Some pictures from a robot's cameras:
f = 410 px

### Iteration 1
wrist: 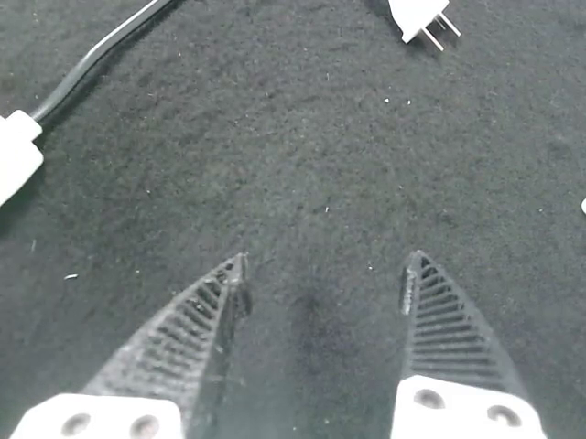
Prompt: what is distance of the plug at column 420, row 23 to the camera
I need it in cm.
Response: ~19.2cm.


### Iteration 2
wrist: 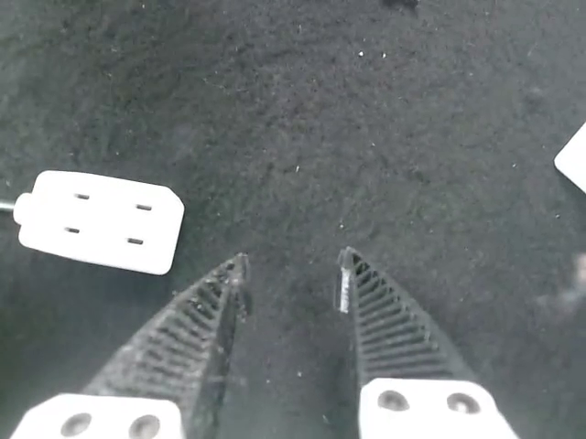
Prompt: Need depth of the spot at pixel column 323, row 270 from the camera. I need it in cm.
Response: ~16.1cm.

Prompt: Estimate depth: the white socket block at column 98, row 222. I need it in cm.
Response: ~14.3cm.

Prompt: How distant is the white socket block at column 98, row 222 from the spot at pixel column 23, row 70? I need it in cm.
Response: ~7.9cm.


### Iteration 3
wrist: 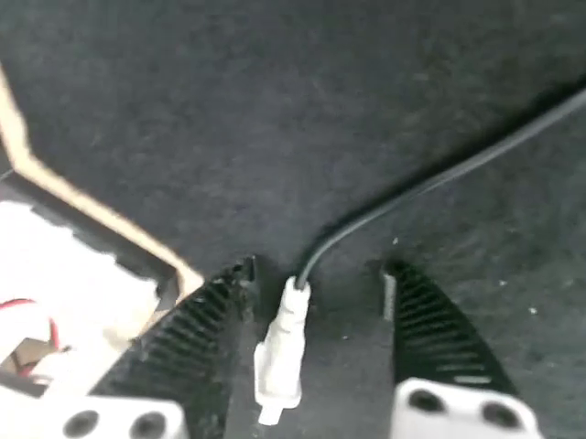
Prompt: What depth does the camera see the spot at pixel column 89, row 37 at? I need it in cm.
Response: ~9.9cm.


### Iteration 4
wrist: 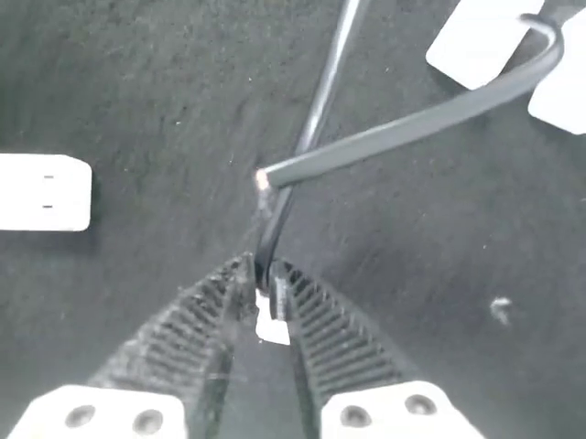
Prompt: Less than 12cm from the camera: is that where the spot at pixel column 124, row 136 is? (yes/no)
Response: No.

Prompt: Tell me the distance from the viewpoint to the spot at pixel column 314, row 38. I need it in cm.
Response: ~18.6cm.

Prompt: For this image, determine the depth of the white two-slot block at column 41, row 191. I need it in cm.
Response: ~16.6cm.

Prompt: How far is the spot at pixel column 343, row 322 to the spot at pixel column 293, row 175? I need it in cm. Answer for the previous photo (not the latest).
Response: ~5.3cm.

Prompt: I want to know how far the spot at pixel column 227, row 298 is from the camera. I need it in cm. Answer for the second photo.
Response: ~11.1cm.

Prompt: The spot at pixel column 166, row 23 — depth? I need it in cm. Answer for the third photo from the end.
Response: ~17.8cm.

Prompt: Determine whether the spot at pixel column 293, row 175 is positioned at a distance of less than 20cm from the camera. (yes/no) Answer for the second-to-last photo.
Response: Yes.

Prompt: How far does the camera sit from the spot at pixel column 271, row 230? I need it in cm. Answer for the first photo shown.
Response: ~16.7cm.

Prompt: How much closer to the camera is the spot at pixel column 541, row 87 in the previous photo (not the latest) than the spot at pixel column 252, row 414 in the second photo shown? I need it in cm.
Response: 6.4cm.

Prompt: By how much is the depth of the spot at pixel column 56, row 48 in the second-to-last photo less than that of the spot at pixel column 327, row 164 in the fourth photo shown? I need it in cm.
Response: 2.5cm.

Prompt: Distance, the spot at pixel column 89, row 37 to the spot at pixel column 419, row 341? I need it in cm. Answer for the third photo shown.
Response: ~10.4cm.

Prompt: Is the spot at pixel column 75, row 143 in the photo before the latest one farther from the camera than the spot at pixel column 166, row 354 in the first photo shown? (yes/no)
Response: Yes.

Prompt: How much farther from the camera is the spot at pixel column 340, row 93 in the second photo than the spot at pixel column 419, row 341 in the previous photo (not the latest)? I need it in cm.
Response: 8.4cm.

